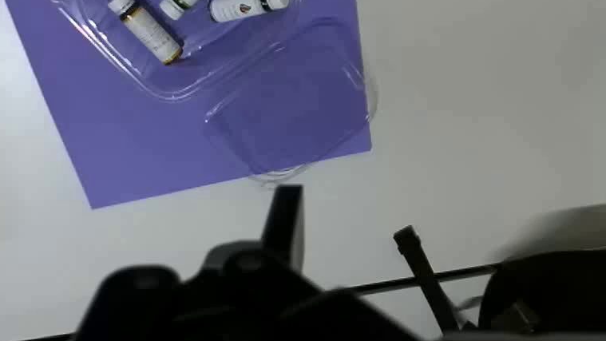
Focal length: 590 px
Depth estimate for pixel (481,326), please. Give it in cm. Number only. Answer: 85.7
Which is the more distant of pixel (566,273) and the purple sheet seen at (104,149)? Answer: pixel (566,273)
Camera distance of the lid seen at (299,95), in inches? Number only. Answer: 25.7
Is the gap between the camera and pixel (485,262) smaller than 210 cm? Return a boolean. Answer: True
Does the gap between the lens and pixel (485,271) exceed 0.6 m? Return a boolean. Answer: True
